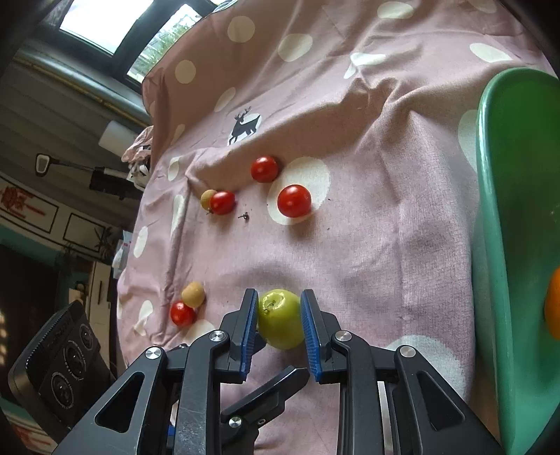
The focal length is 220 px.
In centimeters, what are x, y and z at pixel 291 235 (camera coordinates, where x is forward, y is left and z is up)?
(18.3, -1.1, 0.4)

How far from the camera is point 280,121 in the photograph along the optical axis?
0.633ft

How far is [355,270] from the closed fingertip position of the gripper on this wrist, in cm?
5.2

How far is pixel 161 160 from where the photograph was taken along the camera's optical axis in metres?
0.494

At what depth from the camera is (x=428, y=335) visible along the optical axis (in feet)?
0.257

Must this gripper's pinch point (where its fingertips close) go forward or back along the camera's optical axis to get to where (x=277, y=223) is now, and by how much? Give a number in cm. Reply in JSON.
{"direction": "forward", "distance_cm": 6.8}

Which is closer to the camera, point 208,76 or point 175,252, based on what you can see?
point 175,252

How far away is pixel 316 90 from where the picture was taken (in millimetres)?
226

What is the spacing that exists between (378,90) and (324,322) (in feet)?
0.585

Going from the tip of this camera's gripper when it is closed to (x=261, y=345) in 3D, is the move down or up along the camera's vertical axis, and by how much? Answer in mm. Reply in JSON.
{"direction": "down", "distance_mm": 40}

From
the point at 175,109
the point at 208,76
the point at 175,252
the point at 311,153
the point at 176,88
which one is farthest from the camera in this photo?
the point at 175,109

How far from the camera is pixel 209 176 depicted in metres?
0.261

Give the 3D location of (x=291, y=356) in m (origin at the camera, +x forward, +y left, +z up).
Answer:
(0.142, -0.009, -0.086)

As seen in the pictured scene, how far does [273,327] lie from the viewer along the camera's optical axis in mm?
120

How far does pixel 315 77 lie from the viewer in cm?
23.4

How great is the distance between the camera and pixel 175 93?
17.24 inches

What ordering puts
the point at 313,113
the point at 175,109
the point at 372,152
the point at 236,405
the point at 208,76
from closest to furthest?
the point at 236,405 → the point at 372,152 → the point at 313,113 → the point at 208,76 → the point at 175,109

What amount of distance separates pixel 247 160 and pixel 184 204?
0.351ft

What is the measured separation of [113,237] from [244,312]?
247.4 cm

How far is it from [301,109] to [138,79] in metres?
1.397

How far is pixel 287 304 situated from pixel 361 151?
0.129 m

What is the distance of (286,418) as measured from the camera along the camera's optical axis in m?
0.112

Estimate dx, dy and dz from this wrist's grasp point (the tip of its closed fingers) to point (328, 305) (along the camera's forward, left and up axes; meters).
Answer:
(0.011, -0.033, -0.008)

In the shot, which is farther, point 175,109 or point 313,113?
point 175,109

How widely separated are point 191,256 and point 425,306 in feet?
0.824

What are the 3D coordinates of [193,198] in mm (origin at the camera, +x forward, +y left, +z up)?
(274, 117, 56)

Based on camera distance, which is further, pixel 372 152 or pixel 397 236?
pixel 372 152
